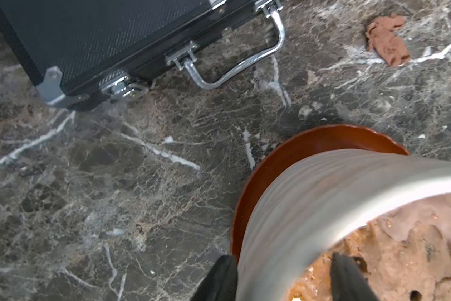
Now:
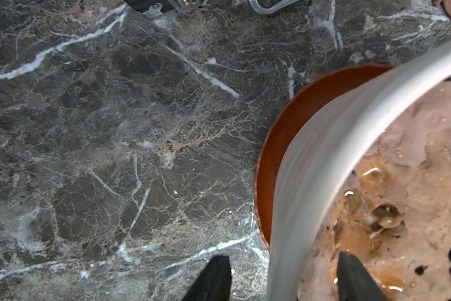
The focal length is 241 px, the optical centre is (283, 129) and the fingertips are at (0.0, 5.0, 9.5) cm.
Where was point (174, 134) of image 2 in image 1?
[142, 216]
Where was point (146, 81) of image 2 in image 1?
[106, 171]
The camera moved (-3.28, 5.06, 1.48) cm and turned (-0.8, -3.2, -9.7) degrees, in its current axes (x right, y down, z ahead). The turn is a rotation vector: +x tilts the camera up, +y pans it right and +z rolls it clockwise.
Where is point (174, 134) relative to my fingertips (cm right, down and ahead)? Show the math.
In image 1: (142, 216)
Lens distortion: small, but non-square pixels can throw off triangulation
Estimated depth ≈ 23.6 cm
Right of the camera = (x - centre x) * depth / focal length = (174 - 283) * 23.6 / 241 = -10.7 cm
Down from the camera = (y - centre y) * depth / focal length = (134 - 129) * 23.6 / 241 = 0.5 cm
Offset = (right, down, depth) - fingertips = (-10.7, 0.5, 23.6) - (0.0, 5.0, 9.5) = (-10.7, -4.5, 14.1) cm
If I closed now, would that point be between the fingertips? no
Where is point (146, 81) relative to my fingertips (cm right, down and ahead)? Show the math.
In image 1: (106, 171)
Lens distortion: small, but non-square pixels can throw off triangulation
Estimated depth ≈ 23.4 cm
Right of the camera ≈ -13.3 cm
Down from the camera ≈ -4.3 cm
Offset = (right, down, depth) - fingertips = (-13.3, -4.3, 23.4) - (0.0, 5.0, 9.5) = (-13.3, -9.3, 13.9) cm
If I closed now, would that point be between the fingertips? no
